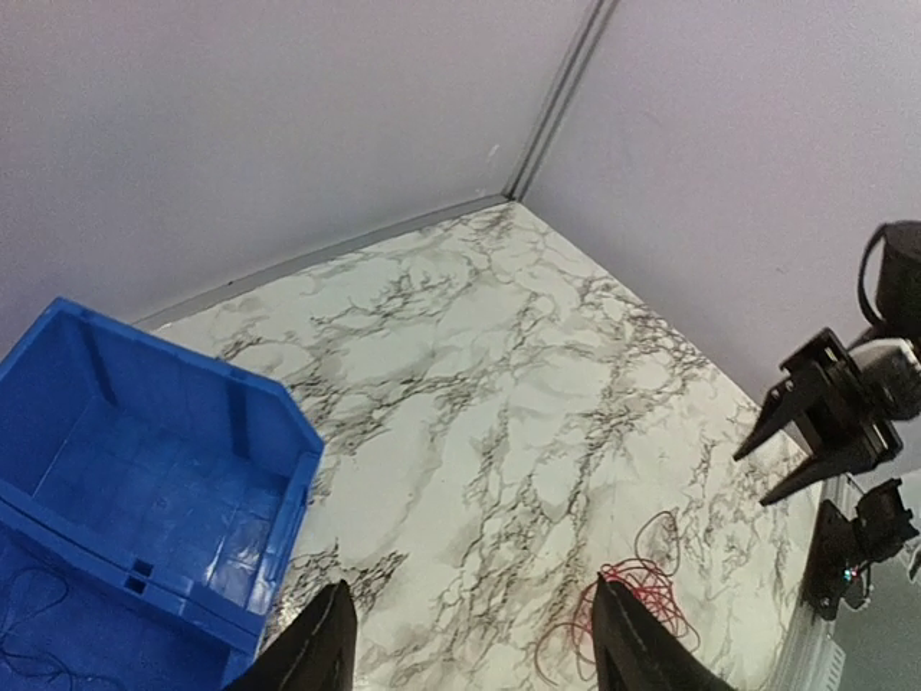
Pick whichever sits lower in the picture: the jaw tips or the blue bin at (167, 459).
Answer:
the jaw tips
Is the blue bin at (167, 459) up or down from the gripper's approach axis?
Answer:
down
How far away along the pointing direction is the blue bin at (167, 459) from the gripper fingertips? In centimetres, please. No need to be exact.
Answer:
around 21 centimetres
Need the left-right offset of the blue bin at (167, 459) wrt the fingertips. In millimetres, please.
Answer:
left: 250 millimetres
